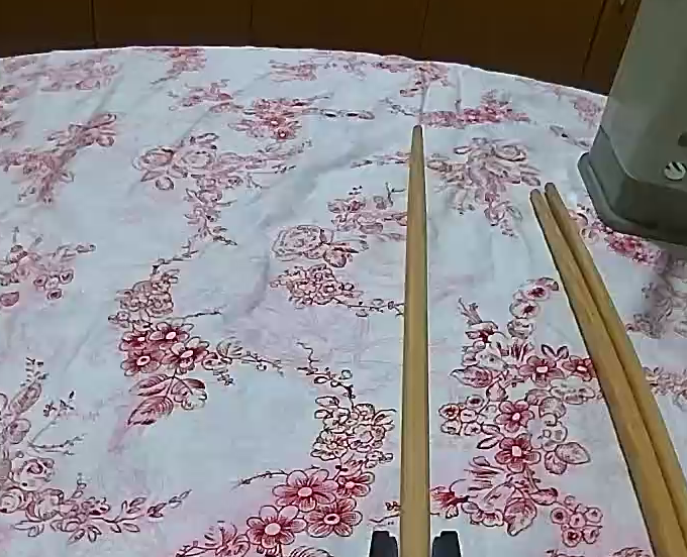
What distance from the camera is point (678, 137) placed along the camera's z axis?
20.3 centimetres

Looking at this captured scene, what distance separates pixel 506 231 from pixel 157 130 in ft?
0.497

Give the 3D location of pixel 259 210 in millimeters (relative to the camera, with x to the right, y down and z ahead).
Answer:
(-29, -24, 216)

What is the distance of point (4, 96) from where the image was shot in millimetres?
291

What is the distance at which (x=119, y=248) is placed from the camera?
0.196 m

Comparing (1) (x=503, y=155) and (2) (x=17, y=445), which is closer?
(2) (x=17, y=445)

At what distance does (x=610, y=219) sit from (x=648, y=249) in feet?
0.063

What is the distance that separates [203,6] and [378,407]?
135.8 cm

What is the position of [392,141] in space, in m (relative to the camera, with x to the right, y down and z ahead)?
(0.020, -0.059, 0.262)

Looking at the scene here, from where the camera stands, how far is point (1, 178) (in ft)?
0.750

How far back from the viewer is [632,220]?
231mm

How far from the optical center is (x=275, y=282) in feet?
0.617

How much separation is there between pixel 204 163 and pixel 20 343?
0.105m

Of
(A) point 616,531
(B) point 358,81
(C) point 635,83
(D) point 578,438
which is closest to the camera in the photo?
(A) point 616,531

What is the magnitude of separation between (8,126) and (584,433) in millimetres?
277

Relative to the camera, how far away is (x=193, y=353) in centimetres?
16.4

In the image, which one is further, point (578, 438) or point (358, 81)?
point (358, 81)

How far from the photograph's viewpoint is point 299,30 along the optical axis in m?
1.336

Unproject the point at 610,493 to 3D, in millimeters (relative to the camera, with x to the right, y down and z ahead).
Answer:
(66, 52, 138)

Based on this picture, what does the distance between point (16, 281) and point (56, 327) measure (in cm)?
3.0

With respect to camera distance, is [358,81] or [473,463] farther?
[358,81]

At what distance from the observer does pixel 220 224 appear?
0.685 feet

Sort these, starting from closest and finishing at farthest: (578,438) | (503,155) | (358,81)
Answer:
(578,438) → (503,155) → (358,81)
